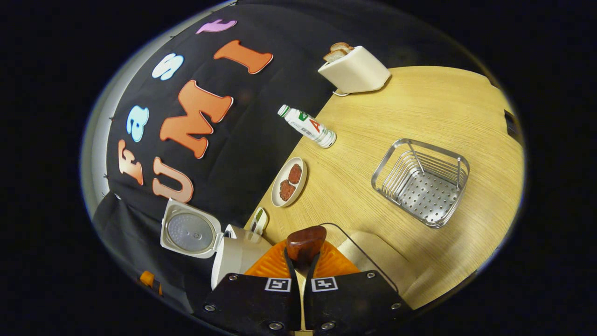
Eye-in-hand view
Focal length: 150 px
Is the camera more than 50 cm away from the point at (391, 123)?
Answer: no
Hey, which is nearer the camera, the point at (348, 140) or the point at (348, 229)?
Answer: point at (348, 229)
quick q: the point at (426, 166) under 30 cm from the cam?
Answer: yes
